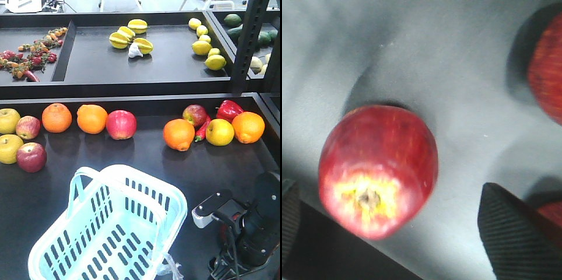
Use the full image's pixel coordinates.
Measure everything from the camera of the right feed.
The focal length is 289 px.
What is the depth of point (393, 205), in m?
0.156
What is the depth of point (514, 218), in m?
0.093
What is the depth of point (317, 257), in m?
0.222
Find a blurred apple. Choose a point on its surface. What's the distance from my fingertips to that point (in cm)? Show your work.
Where the fingertips would meet: at (394, 202), depth ≈ 12.0 cm
Blurred apple: at (379, 169), depth ≈ 15.5 cm
Ahead = object depth - fingertip depth = 15.5 - 12.0 = 3.5 cm
Right of the fingertips ≈ -0.8 cm
Down from the fingertips ≈ -0.9 cm
Total distance = √(ahead² + right² + down²) = √(3.5² + (-0.8)² + (-0.9)²) = 3.7 cm
